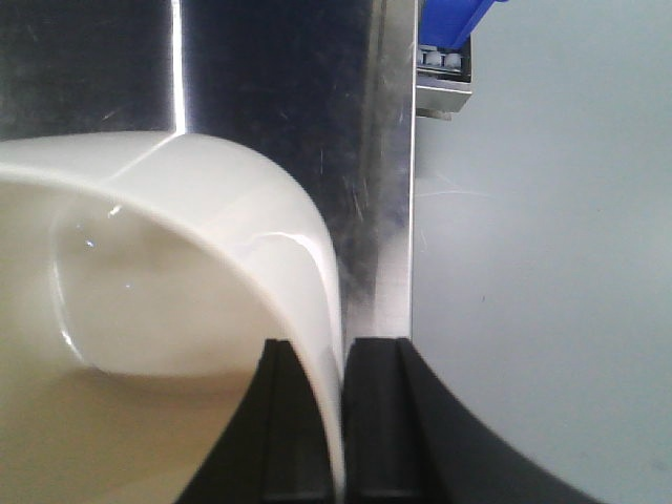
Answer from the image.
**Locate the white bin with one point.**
(x=159, y=274)

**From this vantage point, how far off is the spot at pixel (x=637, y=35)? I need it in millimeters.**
1100

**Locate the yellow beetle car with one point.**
No yellow beetle car in this image.

